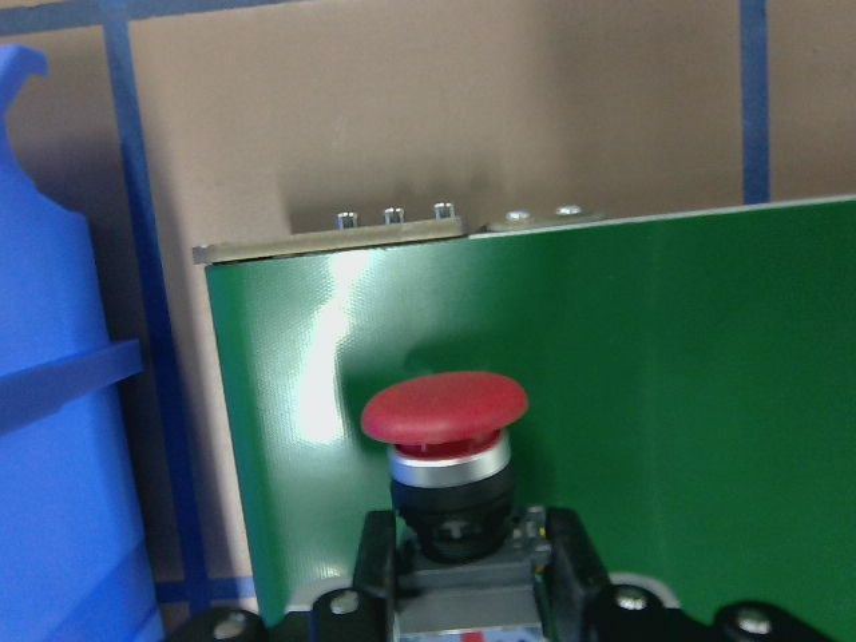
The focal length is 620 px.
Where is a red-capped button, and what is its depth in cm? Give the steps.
Position in the image: (450, 407)
Opposite edges: (363, 412), (525, 406)
Span in pixels = √((525 − 363)² + (412 − 406)²) = 162 px
Physical span ≈ 3.7 cm
Distance = focal length × physical span / span in pixels = 620 × 3.7 / 162 = 14.2 cm
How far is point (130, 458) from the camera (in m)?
0.260
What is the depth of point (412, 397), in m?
0.141
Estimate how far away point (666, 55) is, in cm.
23.3
